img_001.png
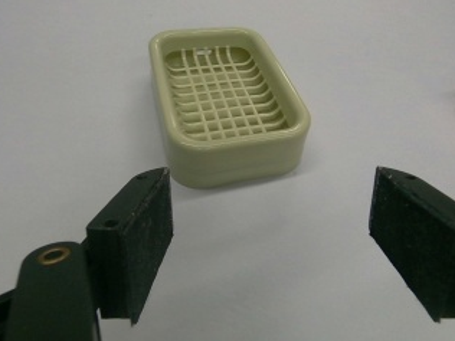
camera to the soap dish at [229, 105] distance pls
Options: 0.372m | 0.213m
0.213m
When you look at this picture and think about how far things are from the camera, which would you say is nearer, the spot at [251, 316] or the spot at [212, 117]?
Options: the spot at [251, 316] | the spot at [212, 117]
the spot at [251, 316]
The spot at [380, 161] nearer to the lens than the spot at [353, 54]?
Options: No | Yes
Yes
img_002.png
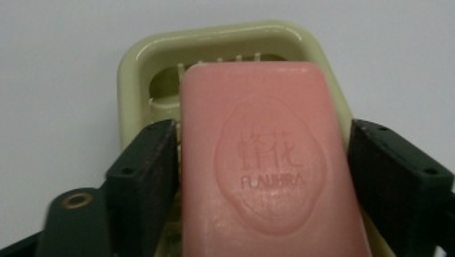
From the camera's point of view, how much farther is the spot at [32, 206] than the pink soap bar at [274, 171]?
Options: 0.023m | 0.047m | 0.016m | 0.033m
0.047m
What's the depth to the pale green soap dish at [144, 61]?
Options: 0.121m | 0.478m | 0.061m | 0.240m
0.121m
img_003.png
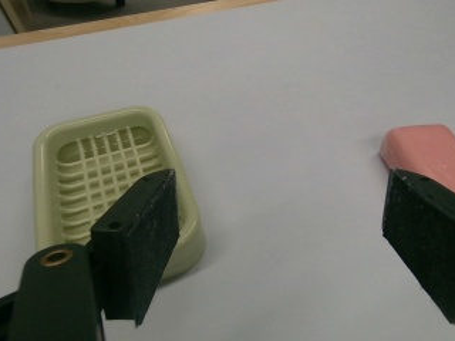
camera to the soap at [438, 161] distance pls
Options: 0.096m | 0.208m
0.208m
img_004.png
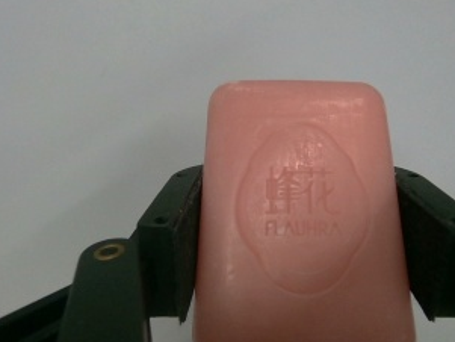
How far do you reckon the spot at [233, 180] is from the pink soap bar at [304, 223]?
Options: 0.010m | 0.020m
0.020m
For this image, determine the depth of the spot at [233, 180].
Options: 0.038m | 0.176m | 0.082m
0.082m
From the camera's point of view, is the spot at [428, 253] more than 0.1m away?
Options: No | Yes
No
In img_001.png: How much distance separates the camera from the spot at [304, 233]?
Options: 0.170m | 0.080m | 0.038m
0.170m
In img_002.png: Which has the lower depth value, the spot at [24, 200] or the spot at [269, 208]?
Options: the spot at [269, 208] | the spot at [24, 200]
the spot at [269, 208]
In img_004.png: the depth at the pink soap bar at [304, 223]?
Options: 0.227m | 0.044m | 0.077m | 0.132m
0.077m
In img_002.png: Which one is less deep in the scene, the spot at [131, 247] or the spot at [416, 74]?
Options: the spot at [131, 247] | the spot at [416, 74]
the spot at [131, 247]
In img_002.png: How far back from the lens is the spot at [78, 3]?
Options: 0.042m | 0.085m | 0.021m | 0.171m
0.171m
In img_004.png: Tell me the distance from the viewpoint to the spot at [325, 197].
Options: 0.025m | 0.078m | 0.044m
0.078m
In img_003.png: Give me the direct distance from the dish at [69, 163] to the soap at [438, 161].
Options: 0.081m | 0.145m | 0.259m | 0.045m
0.259m
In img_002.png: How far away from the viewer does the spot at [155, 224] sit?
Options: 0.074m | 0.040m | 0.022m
0.074m
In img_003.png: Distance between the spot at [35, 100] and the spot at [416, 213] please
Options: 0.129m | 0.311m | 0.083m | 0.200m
0.311m
